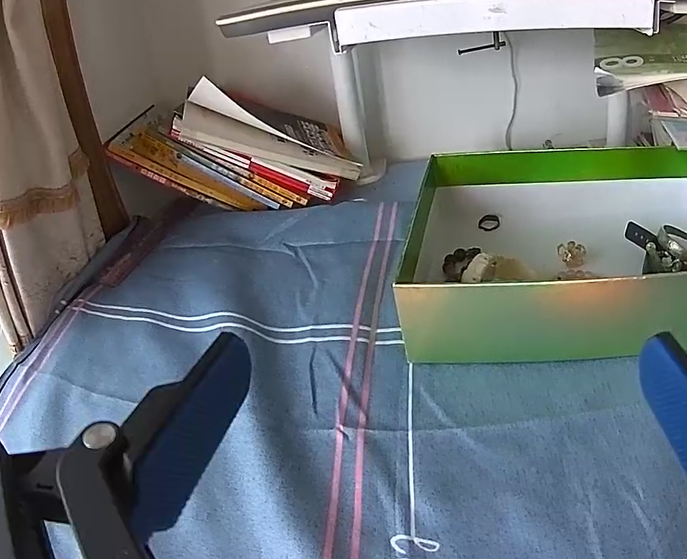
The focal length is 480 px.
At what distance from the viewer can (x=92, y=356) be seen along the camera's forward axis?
0.415m

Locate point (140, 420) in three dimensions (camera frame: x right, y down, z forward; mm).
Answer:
(-40, 28, 85)

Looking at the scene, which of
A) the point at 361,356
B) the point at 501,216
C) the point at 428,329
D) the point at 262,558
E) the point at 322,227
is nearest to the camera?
the point at 262,558

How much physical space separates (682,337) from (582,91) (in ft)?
1.431

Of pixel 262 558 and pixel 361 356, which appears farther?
pixel 361 356

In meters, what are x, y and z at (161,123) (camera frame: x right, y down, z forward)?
(-0.250, -0.194, 0.588)

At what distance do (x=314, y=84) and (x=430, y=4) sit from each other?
0.355 metres

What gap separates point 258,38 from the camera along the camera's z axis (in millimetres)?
605

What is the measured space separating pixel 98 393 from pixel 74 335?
0.339ft

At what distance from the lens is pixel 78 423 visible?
0.347 meters

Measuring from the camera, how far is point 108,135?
1.851ft

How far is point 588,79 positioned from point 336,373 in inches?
20.39

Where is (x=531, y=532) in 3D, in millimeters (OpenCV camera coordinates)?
(91, 140, 220)

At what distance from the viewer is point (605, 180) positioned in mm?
414

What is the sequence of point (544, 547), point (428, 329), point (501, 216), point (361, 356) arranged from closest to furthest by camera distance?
point (544, 547) < point (428, 329) < point (361, 356) < point (501, 216)

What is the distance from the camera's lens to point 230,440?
0.317 metres

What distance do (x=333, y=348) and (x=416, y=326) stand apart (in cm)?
8.0

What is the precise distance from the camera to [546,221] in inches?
17.43

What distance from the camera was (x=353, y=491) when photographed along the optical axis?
271 millimetres

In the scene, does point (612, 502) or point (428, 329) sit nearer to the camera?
point (612, 502)

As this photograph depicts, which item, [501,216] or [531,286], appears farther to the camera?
[501,216]

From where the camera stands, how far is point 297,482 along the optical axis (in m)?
0.280

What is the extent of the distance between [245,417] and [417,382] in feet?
0.406
